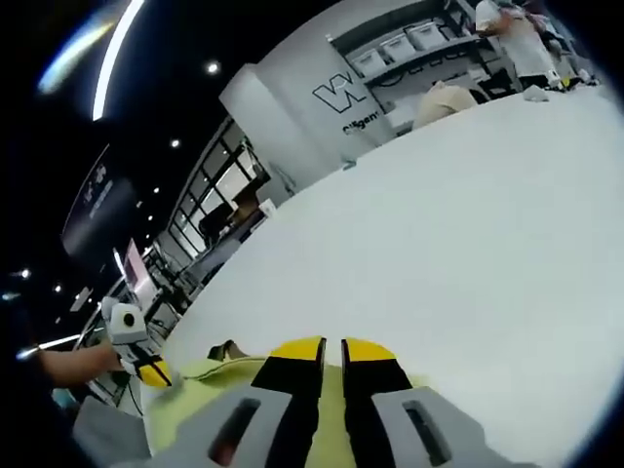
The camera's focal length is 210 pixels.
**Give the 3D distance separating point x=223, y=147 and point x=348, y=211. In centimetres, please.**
about 400.5 centimetres

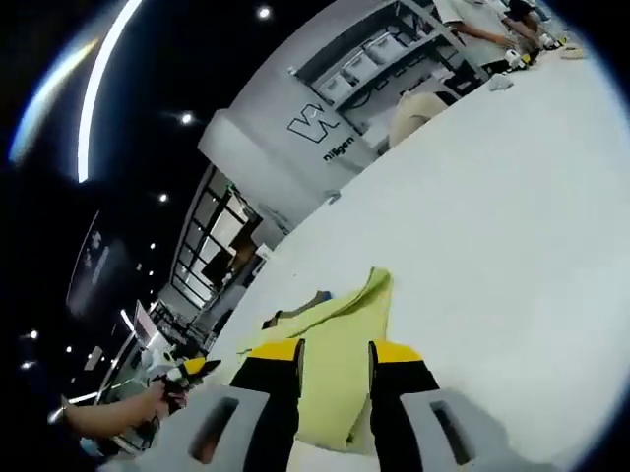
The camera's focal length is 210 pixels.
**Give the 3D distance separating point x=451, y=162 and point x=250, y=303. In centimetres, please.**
about 72.7 centimetres

